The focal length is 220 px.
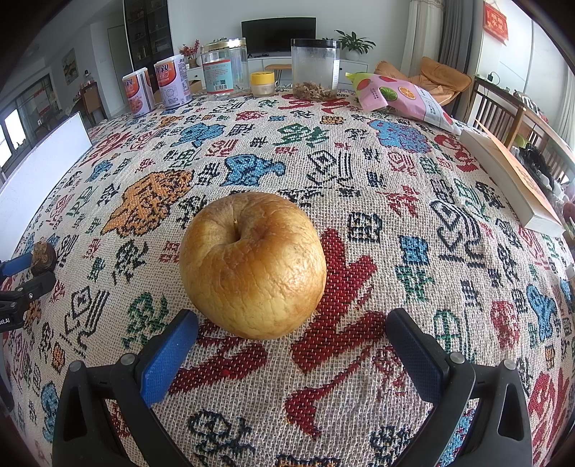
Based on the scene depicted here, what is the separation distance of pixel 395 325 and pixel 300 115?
28.7cm

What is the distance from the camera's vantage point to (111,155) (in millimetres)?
253

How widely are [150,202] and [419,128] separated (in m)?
0.371

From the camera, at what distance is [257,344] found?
103 millimetres

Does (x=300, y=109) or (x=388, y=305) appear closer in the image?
(x=388, y=305)

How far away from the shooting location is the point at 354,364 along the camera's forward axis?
0.312 ft

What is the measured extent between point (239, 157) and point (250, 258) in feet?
0.535

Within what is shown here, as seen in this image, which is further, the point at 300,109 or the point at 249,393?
the point at 300,109

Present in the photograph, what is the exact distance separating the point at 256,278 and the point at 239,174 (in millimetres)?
141

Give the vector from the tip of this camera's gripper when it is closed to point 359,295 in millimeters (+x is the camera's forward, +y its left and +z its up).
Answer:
(-11, -37, 9)

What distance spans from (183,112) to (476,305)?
48.9 centimetres

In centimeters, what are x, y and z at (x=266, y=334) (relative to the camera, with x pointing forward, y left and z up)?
(7.9, 0.9, -3.3)

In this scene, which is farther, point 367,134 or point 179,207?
point 367,134

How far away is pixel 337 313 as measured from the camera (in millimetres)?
112

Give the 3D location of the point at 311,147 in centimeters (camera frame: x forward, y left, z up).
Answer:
(20.6, -2.0, 10.0)

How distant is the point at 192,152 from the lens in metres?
0.217

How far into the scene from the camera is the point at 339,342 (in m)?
0.103

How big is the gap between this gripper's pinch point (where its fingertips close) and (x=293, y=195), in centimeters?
7.9

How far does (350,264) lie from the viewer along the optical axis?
0.427ft

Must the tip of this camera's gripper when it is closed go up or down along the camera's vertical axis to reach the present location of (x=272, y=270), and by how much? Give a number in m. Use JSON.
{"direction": "up", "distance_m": 0.029}

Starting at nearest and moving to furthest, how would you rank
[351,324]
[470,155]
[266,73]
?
1. [351,324]
2. [470,155]
3. [266,73]

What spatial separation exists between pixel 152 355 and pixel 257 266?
0.177ft

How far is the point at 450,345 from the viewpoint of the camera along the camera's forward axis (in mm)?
94

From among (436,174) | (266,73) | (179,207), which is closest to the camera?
(179,207)

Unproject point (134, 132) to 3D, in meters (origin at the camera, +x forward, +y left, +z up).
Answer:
(0.301, 0.297, 0.220)

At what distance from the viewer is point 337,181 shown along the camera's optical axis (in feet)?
0.582

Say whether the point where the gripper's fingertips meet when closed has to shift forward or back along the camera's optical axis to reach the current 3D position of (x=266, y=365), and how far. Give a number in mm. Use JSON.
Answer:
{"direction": "back", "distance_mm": 33}
